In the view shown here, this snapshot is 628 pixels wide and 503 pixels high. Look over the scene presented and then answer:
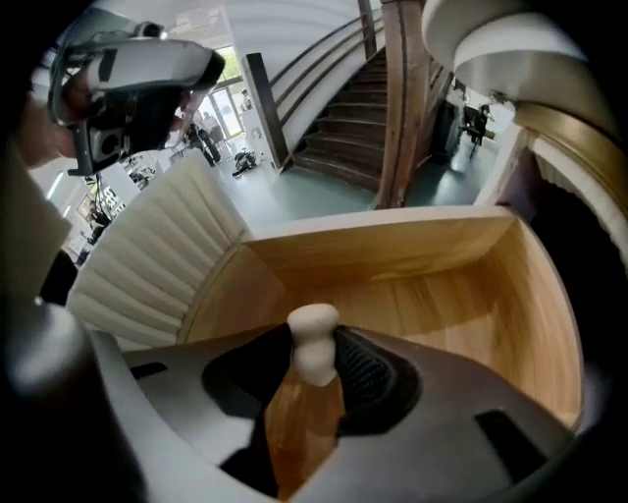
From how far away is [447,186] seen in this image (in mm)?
1083

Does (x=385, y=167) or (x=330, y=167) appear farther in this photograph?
(x=330, y=167)

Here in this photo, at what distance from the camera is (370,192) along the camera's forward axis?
114.2 centimetres

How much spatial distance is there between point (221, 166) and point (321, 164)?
7.932ft

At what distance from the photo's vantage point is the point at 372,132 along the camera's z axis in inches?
43.36

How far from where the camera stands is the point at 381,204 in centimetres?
93.6

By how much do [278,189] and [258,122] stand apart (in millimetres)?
979

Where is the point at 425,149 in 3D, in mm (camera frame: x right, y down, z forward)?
(1082, -1021, 1083)

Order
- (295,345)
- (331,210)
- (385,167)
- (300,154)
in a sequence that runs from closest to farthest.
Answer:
(295,345)
(385,167)
(331,210)
(300,154)

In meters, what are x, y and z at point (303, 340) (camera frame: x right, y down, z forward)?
(-0.009, 0.066, 0.102)

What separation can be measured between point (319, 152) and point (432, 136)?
4.217 ft

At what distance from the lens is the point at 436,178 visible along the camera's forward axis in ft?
3.82

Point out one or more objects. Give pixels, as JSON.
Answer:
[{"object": "open light-wood drawer", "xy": [392, 258]}]

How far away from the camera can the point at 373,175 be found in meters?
1.06

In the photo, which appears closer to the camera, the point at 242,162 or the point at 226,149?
the point at 242,162

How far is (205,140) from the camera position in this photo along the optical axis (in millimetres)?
2260

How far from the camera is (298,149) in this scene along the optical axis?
1.59m

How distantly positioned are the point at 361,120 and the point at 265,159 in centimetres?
147.9
